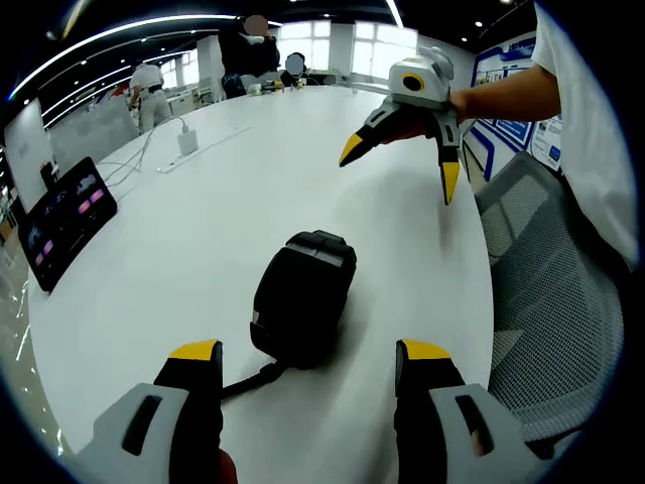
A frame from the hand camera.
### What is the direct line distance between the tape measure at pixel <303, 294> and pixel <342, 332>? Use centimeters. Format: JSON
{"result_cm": 8.5}

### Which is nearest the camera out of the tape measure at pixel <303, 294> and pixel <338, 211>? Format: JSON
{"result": "tape measure at pixel <303, 294>"}

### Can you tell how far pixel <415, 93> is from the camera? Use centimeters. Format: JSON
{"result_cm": 18.3}

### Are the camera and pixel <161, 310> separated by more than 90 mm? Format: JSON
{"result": true}

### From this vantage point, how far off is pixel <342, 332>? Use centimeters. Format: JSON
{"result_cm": 16.5}

